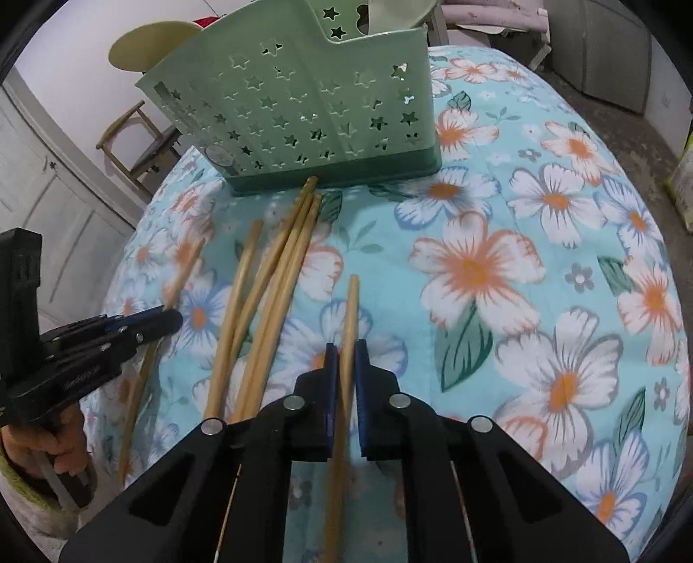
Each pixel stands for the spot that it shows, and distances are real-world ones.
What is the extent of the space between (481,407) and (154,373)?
0.676 feet

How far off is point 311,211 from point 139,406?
0.197 meters

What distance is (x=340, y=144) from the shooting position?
15.1 cm

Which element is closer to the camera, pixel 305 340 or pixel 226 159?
pixel 305 340

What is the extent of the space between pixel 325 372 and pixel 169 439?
12.9cm

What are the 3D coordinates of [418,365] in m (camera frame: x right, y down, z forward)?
(0.033, 0.034, 0.109)

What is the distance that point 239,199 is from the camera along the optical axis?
7.73 inches

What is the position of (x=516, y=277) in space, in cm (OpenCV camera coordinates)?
(8.4, -0.4, 10.9)

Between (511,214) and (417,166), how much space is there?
0.232ft

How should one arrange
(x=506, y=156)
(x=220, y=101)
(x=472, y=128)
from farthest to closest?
(x=472, y=128) → (x=506, y=156) → (x=220, y=101)

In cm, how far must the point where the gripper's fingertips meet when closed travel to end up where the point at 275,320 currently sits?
4.2

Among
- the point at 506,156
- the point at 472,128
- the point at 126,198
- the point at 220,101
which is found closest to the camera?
the point at 220,101

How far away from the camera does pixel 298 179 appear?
0.180 metres

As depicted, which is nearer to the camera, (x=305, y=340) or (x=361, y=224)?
(x=305, y=340)

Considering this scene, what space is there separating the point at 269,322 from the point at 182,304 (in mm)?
88

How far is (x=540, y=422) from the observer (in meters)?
0.077

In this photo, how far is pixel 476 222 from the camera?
0.422 ft

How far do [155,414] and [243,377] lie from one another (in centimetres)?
9.1

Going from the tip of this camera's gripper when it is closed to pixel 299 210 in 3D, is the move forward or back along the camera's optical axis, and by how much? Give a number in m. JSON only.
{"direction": "forward", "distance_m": 0.040}

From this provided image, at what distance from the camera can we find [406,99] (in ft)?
0.379

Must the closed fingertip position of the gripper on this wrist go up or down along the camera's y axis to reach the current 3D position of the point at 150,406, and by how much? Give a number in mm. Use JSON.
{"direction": "down", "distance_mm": 51}

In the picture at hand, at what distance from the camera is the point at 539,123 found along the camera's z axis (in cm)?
13.9

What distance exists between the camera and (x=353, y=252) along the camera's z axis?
0.145m

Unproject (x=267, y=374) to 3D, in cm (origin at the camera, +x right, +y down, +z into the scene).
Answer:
(-3.9, 4.5, 12.6)

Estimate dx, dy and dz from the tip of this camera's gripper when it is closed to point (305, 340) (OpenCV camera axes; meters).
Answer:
(-0.020, -0.010, 0.001)

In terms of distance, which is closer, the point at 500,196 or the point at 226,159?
the point at 500,196

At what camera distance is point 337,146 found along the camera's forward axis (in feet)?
0.501
